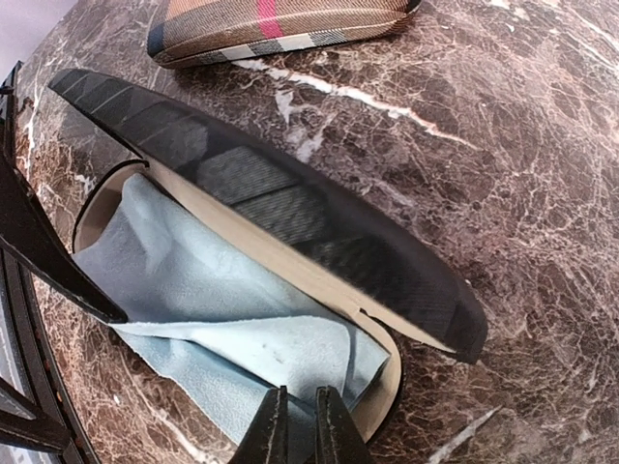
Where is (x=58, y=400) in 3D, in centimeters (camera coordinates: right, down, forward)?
(-15.3, 10.6, 15.2)

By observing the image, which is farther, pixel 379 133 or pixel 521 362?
pixel 379 133

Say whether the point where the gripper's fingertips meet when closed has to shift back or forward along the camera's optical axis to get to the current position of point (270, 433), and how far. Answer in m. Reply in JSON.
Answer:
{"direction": "back", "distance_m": 0.026}

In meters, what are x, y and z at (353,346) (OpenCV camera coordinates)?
(0.017, 0.036, 0.101)

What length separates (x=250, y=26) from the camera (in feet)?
0.44

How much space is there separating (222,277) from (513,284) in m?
0.11

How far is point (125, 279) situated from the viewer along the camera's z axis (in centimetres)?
12.9

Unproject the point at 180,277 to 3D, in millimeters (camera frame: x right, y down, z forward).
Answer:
(-48, 18, 126)

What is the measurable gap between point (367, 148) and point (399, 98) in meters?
0.03

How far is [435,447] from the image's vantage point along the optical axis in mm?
93

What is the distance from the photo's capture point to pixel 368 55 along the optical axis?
5.51 inches

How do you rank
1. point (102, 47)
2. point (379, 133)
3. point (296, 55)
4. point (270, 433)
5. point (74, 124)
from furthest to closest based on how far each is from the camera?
point (102, 47) → point (74, 124) → point (296, 55) → point (379, 133) → point (270, 433)

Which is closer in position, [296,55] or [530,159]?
[530,159]

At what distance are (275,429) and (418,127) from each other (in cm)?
11.7

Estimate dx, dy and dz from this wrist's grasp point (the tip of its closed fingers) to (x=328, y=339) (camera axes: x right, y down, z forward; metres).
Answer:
(0.008, -0.018, 0.008)

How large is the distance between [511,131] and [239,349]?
133 mm

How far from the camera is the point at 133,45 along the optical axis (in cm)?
21.2

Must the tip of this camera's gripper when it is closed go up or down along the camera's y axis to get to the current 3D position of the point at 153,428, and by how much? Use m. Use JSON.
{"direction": "down", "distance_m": 0.040}

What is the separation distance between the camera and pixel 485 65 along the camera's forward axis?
121 mm

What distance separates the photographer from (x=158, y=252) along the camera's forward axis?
0.430 ft

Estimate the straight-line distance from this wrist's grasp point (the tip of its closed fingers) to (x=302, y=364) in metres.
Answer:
0.01

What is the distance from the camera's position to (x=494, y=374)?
9.3 centimetres

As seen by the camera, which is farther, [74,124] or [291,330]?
[74,124]

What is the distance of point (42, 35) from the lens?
0.35m

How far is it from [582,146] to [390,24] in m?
0.10

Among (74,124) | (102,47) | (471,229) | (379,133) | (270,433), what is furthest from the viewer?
(102,47)

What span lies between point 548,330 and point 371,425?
0.232 feet
